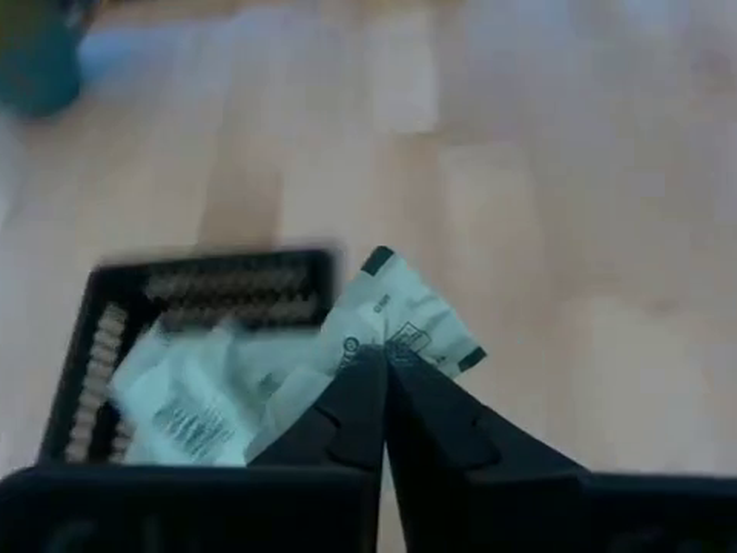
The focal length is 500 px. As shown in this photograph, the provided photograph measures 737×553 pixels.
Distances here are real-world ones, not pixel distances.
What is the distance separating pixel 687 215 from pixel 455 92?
0.143 m

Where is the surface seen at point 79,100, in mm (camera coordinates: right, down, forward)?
(-219, -133, 357)

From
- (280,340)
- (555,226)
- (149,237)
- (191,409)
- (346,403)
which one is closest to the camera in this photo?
(346,403)

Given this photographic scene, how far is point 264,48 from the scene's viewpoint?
0.357m

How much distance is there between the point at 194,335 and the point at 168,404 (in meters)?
0.035

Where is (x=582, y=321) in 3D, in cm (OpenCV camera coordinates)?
(9.5, 2.0, 23.1)

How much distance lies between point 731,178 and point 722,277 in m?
0.057

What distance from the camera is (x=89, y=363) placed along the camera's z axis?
0.200m

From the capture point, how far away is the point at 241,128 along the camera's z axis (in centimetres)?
32.0

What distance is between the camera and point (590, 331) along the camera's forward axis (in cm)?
22.9

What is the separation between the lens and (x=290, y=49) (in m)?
0.352

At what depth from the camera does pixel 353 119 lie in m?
0.311

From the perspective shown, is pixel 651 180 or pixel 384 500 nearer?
pixel 384 500

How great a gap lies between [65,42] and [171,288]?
23.7 centimetres

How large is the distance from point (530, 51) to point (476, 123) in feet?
0.224

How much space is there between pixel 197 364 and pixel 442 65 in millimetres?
243

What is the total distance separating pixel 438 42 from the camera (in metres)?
0.336

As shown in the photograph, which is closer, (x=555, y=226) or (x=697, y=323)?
(x=697, y=323)

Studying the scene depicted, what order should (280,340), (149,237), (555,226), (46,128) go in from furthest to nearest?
(46,128) > (149,237) > (555,226) > (280,340)

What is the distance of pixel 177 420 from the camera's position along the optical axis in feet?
0.595

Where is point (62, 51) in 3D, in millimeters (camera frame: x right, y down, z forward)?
(-216, -159, 331)

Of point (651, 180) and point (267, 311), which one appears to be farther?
point (651, 180)

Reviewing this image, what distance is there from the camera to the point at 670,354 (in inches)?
8.67
